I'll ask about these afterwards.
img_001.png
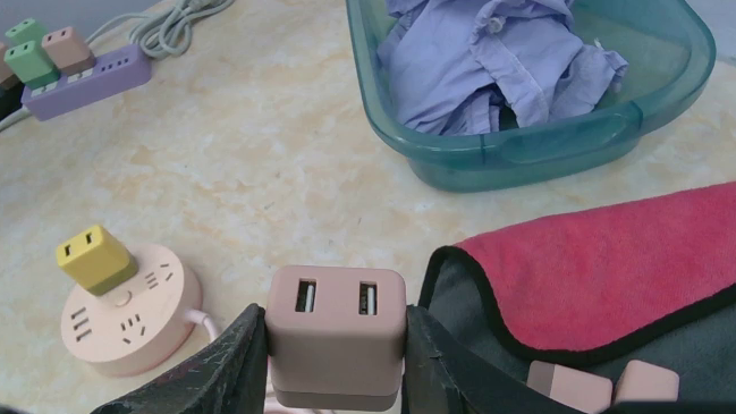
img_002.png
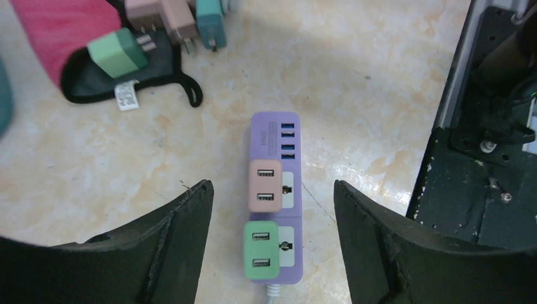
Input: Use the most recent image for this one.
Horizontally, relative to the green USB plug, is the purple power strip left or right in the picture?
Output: right
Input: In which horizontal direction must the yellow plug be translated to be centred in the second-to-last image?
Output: right
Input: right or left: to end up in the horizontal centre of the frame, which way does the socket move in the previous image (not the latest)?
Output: right
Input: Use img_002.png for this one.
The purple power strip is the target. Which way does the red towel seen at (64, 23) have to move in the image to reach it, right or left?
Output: right
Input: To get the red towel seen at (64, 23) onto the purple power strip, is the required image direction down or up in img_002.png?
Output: down
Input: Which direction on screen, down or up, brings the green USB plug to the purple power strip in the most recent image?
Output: down
